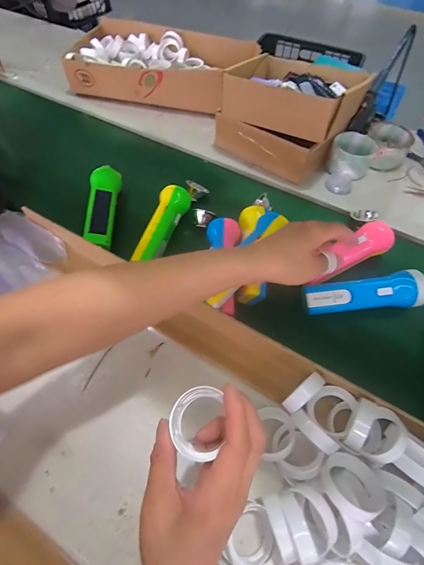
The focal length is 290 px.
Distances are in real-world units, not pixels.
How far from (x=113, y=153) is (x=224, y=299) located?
46.0 centimetres

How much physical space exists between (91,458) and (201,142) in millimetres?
587

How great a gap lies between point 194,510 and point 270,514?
0.429 ft

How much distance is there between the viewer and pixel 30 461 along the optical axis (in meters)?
0.327

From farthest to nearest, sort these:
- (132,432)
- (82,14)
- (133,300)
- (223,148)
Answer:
(82,14), (223,148), (132,432), (133,300)

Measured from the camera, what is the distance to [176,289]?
0.263 meters

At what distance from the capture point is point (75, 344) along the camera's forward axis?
0.238m

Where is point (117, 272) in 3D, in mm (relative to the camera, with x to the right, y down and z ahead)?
(-81, -8, 252)

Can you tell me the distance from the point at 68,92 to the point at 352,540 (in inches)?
37.52

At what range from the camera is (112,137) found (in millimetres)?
649

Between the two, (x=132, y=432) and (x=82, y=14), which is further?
(x=82, y=14)

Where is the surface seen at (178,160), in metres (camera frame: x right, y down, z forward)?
(-0.071, -0.254, 0.613)

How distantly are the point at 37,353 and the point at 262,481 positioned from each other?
26.7 centimetres

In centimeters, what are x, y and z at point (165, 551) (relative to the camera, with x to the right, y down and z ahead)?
(-2.9, 16.8, 18.4)

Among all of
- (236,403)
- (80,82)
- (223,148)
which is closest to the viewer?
(236,403)

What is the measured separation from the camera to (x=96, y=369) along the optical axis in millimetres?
376

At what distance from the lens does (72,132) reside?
2.137 feet

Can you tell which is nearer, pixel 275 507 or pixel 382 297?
pixel 275 507

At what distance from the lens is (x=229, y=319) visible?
0.371 metres

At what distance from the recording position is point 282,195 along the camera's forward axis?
567 millimetres

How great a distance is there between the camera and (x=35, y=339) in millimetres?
220

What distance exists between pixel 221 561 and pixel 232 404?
18.0 cm

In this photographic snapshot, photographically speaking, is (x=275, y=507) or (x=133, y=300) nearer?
(x=133, y=300)
